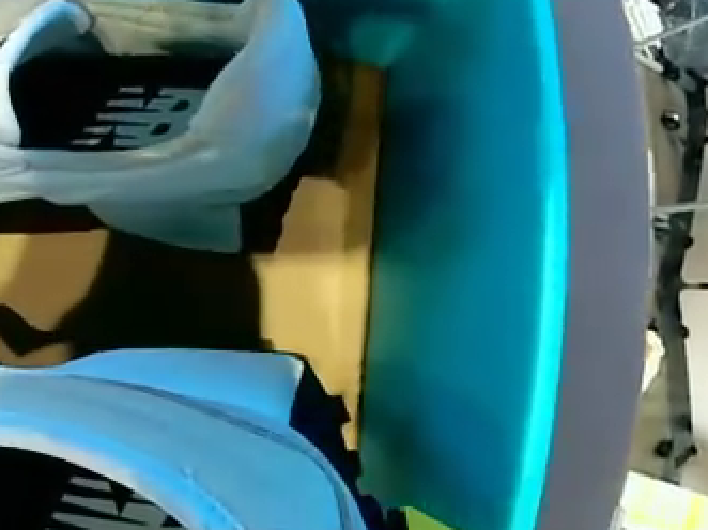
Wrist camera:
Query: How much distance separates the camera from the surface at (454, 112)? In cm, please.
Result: 16.3
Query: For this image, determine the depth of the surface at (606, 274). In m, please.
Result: 0.297
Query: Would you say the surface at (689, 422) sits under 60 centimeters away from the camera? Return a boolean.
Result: false
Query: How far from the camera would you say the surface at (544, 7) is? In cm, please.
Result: 11.6
